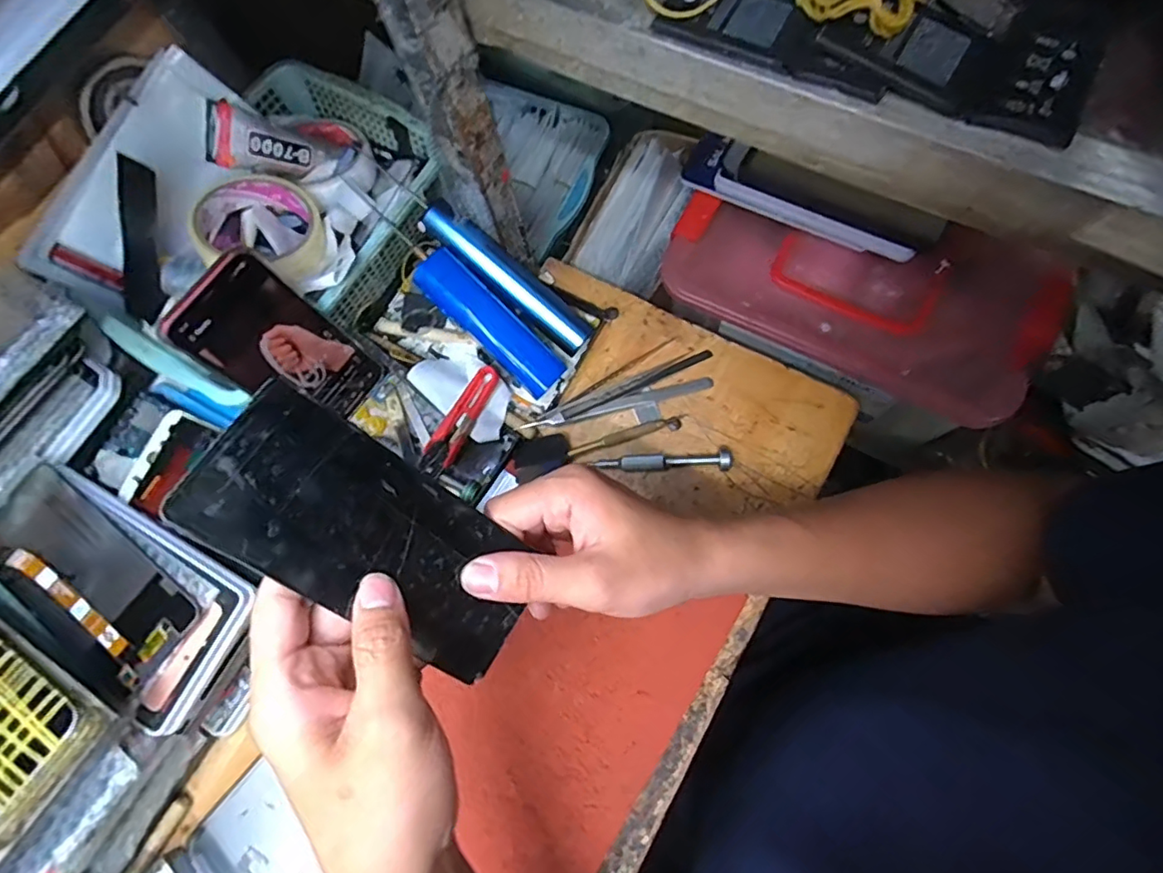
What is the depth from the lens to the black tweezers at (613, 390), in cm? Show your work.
Edges: (529, 427), (707, 349)
Actual size across the line of sight ≈ 15.4 cm
Size in the image = √((707 − 529)² + (427 − 349)²) = 194 px
Focal length ≈ 570 px
Depth = focal length × actual size ÷ size in the image = 570 × 15.4 ÷ 194 = 45.2 cm
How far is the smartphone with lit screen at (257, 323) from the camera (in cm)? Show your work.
Edges: (196, 282), (352, 416)
Actual size across the line of sight ≈ 14.7 cm
Size in the image = √((352 − 196)² + (416 − 282)²) = 206 px
Depth = focal length × actual size ÷ size in the image = 570 × 14.7 ÷ 206 = 40.7 cm
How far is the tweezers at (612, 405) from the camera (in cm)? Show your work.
Edges: (525, 427), (713, 381)
Actual size across the line of sight ≈ 15.5 cm
Size in the image = √((713 − 525)² + (427 − 381)²) = 194 px
Depth = focal length × actual size ÷ size in the image = 570 × 15.5 ÷ 194 = 45.5 cm
